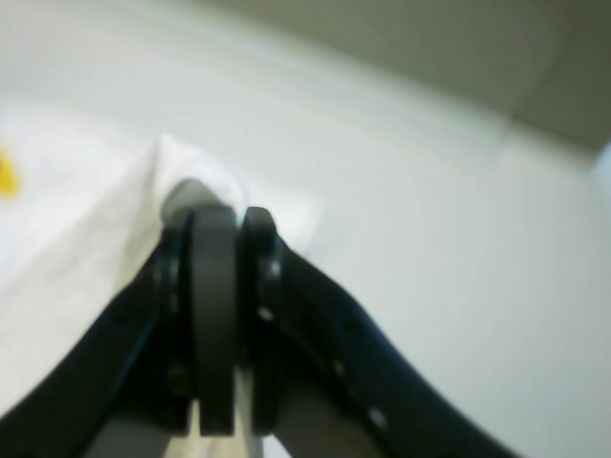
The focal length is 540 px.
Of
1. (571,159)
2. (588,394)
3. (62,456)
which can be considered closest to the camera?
(62,456)

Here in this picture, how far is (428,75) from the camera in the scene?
537 millimetres

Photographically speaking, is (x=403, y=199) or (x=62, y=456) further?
(x=403, y=199)

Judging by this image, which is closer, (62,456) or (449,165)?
(62,456)

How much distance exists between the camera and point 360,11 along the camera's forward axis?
19.73 inches

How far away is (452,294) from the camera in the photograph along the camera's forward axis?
440mm

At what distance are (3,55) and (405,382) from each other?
1.498ft

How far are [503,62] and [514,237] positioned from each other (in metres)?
0.161

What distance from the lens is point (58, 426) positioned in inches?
2.35

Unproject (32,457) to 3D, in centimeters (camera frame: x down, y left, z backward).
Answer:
(2.5, 3.0, -5.4)

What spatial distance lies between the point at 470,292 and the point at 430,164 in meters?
0.138

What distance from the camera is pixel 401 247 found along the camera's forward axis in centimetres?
45.0

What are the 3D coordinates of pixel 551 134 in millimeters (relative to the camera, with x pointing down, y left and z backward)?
(-93, -244, -563)

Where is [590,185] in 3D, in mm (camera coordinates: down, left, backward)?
(-44, -299, -592)

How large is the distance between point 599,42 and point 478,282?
0.232 meters

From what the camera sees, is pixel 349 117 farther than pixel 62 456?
Yes

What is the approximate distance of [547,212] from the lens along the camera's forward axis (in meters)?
0.543

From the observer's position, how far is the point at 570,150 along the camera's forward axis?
1.879 ft

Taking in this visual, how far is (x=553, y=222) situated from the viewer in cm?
53.6

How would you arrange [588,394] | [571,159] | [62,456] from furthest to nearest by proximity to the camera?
[571,159] → [588,394] → [62,456]

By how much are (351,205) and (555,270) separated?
0.198 m

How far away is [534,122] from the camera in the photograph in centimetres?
55.7

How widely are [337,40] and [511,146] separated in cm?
21.1
